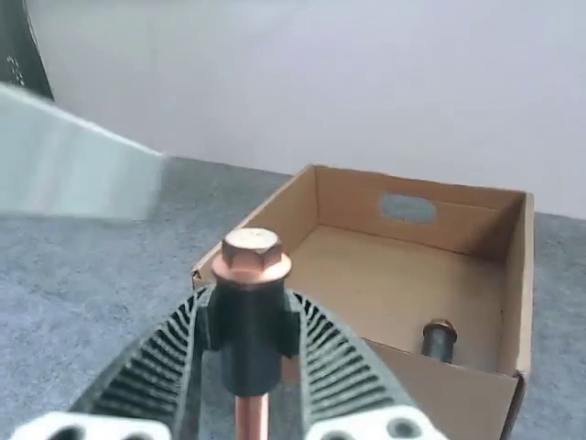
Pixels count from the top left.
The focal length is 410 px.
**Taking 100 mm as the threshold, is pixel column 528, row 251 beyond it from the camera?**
yes

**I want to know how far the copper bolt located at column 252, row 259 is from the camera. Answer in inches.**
approx. 4.3 in

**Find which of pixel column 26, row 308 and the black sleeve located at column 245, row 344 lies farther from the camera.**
pixel column 26, row 308

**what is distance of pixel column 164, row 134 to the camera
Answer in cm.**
approx. 63.8 cm

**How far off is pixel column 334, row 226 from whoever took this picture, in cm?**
approx. 42.2 cm

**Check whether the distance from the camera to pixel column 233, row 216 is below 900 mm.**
yes

